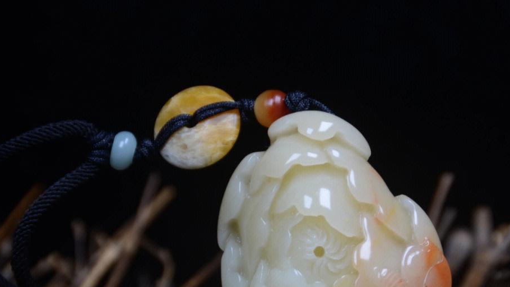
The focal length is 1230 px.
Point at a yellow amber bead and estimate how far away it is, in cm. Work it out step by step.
Position in the image: (203, 133)
Edges: (180, 166), (218, 88)
Size in the image = sqrt((218 - 180)^2 + (166 - 88)^2) = 87 px
True size ≈ 1.7 cm
Depth = focal length * true size / size in the image = 1230 * 1.7 / 87 = 24.0 cm
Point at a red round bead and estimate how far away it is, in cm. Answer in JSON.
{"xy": [270, 106], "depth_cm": 23.9}
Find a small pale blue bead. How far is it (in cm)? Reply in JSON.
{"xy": [123, 150], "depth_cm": 23.0}
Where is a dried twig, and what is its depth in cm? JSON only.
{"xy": [494, 259], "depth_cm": 29.6}
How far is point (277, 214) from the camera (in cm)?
22.7
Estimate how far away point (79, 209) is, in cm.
31.2
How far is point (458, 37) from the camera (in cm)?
28.7
